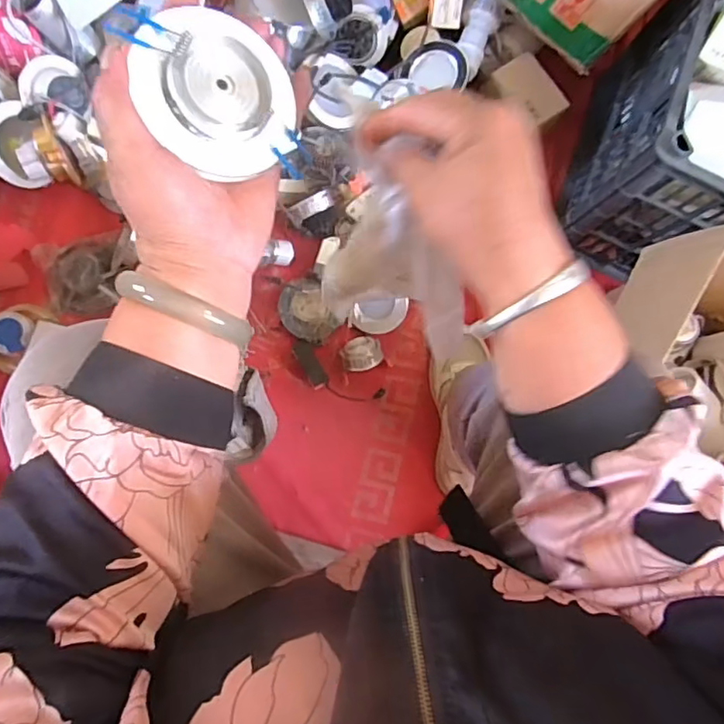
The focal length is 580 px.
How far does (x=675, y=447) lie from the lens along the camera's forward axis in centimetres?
28.1

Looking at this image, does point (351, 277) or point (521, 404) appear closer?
point (521, 404)

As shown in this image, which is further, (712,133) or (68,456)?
(712,133)

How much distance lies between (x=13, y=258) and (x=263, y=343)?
0.35m

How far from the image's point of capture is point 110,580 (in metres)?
0.26

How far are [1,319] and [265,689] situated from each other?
67.9 cm

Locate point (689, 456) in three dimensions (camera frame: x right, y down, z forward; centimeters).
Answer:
(16.4, 4.8, 30.0)

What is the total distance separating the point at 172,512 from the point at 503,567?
18.5cm

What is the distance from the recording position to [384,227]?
336 mm

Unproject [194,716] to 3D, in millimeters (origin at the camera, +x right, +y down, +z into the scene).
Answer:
(-67, 139, 220)

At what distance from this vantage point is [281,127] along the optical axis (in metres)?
0.31

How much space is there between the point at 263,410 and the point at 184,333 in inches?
3.52

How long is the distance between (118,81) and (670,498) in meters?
0.34

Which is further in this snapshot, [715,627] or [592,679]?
[715,627]

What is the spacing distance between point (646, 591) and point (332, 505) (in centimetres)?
55.2

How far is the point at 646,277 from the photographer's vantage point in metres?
0.75

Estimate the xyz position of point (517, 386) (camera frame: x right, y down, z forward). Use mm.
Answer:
(84, 14, 322)

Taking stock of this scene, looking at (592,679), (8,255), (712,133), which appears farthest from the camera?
(8,255)

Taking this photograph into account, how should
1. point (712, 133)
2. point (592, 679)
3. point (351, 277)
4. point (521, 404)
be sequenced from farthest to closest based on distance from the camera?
point (712, 133) → point (351, 277) → point (521, 404) → point (592, 679)

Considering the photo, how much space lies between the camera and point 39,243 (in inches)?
31.32

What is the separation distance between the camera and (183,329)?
0.934 ft

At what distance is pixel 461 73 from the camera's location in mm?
832

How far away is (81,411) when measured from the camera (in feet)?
0.87
